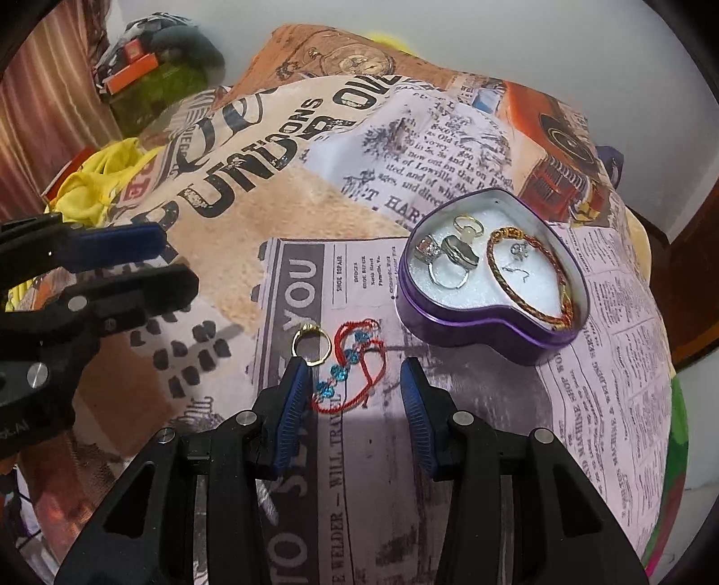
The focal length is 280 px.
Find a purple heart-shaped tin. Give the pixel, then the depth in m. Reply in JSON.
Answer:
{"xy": [472, 324], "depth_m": 0.110}

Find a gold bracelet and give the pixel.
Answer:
(517,269)

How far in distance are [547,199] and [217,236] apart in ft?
0.80

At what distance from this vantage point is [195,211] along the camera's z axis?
136 millimetres

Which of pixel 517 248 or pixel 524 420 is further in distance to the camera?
pixel 517 248

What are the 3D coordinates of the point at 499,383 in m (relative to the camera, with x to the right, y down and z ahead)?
(0.070, 0.040, 0.114)

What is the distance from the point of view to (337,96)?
21.4 cm

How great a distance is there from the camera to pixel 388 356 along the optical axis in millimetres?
128

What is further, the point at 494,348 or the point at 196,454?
the point at 494,348

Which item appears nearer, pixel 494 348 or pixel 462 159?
pixel 494 348

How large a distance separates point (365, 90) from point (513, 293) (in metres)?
0.23

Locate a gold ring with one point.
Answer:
[311,345]

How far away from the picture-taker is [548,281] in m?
0.12

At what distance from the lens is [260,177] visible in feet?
0.54

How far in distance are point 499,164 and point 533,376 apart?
159mm

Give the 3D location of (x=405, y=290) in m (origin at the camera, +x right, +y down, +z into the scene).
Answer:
(0.024, -0.004, 0.121)

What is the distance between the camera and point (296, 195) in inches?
6.67

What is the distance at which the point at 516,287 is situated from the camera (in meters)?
0.12

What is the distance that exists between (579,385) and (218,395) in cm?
18.2

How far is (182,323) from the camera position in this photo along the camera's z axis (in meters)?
0.12
